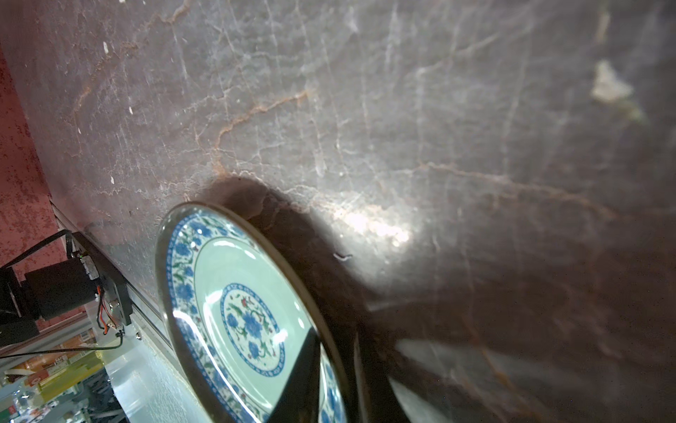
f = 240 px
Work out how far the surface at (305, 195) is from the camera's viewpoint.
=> Maybe 3.7 inches.
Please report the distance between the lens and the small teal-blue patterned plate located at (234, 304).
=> Approximately 5.5 inches.
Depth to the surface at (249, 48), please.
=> Roughly 3.6 inches.
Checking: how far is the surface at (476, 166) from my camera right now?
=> It's roughly 2.4 inches from the lens.
